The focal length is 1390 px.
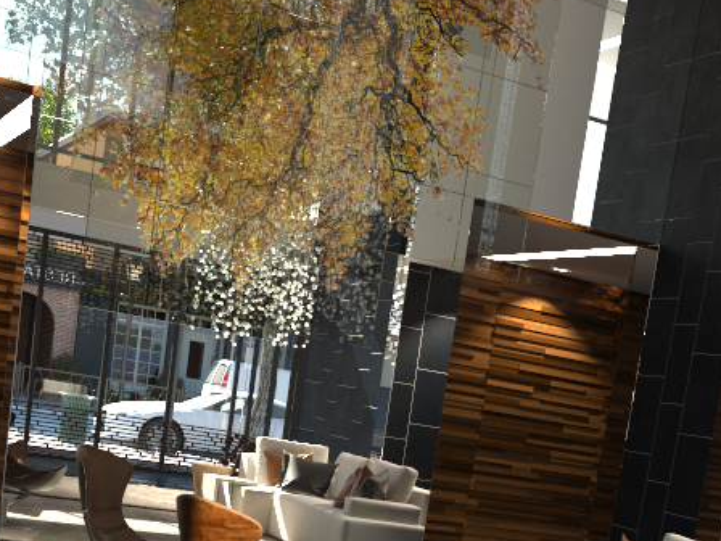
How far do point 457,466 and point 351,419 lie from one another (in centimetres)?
371

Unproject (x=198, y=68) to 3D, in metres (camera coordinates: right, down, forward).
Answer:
(-0.85, -1.02, 8.23)

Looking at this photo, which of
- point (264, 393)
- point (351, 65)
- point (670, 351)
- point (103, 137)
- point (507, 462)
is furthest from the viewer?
point (507, 462)

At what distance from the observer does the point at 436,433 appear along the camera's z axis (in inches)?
382

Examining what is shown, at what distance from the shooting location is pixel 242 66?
8317mm

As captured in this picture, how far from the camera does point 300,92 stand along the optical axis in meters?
8.43

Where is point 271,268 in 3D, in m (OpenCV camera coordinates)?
(-0.50, 0.00, 8.34)

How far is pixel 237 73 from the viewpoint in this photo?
830 cm

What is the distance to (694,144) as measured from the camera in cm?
1025

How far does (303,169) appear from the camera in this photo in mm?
8422

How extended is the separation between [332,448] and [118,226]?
1.91 m

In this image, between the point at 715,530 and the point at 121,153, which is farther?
the point at 715,530

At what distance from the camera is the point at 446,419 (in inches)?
509

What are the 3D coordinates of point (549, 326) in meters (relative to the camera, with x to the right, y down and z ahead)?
(1.77, 0.49, 13.37)

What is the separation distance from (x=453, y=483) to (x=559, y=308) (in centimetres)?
195

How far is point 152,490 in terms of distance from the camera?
8.96 meters

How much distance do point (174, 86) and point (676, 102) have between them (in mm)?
3968

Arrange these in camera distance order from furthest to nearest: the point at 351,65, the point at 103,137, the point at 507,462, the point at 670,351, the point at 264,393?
the point at 507,462 → the point at 670,351 → the point at 264,393 → the point at 351,65 → the point at 103,137

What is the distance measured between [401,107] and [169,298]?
1779mm

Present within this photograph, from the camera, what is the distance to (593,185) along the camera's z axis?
10189mm

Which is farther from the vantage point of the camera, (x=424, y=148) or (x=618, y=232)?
(x=618, y=232)

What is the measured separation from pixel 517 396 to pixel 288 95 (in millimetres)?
5548
